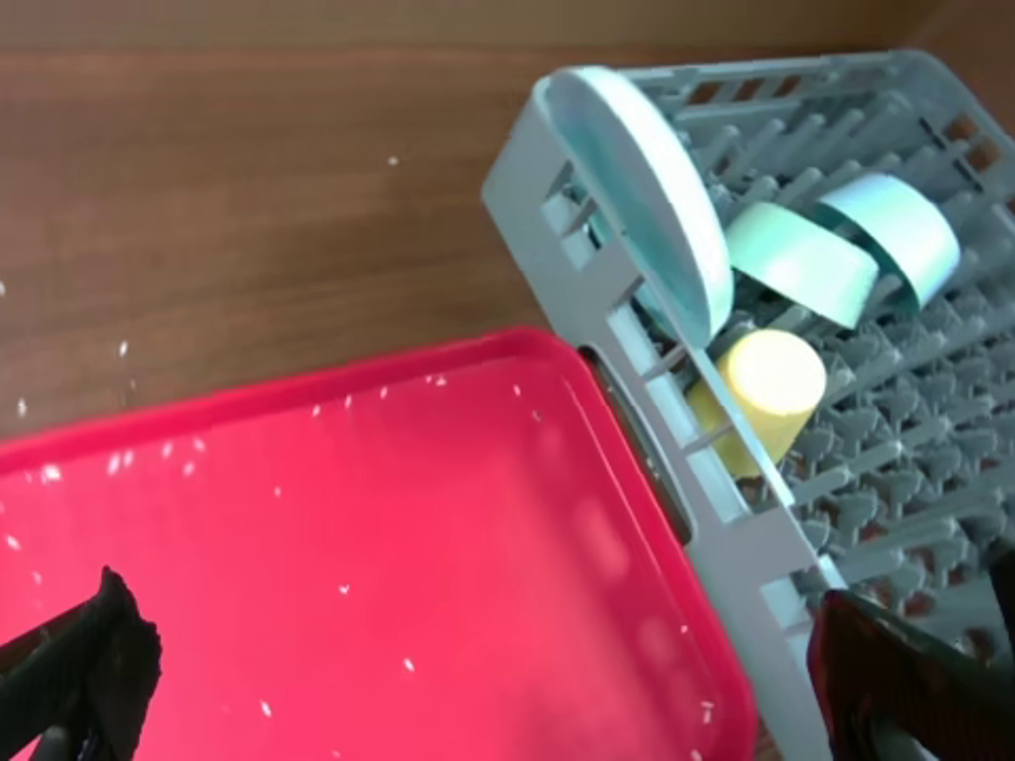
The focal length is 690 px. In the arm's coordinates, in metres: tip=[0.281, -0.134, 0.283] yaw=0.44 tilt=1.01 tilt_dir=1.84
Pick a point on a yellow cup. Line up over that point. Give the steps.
Yellow cup: pixel (770, 366)
Spot straight below the gripper: (323, 734)
Gap right in the picture ≈ 0.224 m
Gap up in the picture ≈ 0.193 m
Picture right, in the arm's axes = (cos(yaw), sin(yaw)) = (cos(0.44), sin(0.44)) = (0.905, 0.426)
Picture up, in the arm's axes = (-sin(yaw), cos(yaw)) = (-0.426, 0.905)
Move = gap right * picture right + gap up * picture up = 0.224 * (0.905, 0.426) + 0.193 * (-0.426, 0.905) = (0.121, 0.270) m
Target = tip + move = (0.281, -0.134) + (0.121, 0.270) = (0.402, 0.136) m
Distance to move = sqrt(0.121^2 + 0.270^2) = 0.296 m
Already lined up (within 0.02 m)? 0.296 >= 0.02, so no
